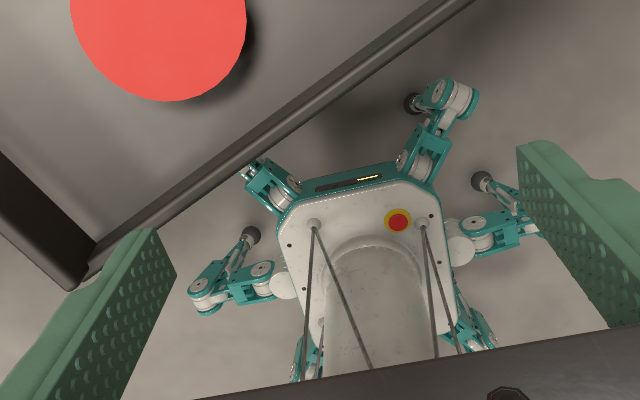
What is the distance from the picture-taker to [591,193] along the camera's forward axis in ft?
0.355

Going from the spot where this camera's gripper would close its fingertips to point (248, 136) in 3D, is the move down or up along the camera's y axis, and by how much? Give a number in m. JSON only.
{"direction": "up", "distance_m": 0.027}

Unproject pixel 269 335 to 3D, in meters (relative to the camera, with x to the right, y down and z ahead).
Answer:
(-0.139, 0.374, 1.359)

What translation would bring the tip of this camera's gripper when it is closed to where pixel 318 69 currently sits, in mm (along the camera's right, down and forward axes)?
(-5, -52, 27)

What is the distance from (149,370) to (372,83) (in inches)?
40.72

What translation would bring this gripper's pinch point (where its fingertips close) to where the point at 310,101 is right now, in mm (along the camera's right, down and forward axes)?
(-7, -37, 10)

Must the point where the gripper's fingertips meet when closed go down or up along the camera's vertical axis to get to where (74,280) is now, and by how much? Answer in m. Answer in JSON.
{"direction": "down", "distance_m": 0.022}

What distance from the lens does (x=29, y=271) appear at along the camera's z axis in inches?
50.12

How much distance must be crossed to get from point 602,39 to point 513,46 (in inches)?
6.85

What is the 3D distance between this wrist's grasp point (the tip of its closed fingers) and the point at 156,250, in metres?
0.056

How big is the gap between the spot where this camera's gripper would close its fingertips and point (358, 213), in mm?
706

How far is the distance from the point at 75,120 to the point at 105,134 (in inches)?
0.43

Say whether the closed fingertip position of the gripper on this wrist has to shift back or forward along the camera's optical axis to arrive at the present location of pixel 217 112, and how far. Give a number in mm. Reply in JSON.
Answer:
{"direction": "forward", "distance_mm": 29}

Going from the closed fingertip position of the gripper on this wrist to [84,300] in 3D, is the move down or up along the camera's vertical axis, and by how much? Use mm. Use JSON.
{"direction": "down", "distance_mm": 20}

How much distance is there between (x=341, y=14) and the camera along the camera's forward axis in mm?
174

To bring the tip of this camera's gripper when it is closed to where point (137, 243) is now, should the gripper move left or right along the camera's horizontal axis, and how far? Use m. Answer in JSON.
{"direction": "left", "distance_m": 0.059}

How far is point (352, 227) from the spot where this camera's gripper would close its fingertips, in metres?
0.719

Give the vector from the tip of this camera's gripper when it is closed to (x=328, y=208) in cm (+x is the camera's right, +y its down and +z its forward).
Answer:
(1.0, 1.0, 69.9)

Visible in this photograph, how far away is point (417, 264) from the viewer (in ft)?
2.857

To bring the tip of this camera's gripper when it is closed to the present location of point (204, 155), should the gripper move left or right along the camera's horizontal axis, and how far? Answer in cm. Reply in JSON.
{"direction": "left", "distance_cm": 4.8}
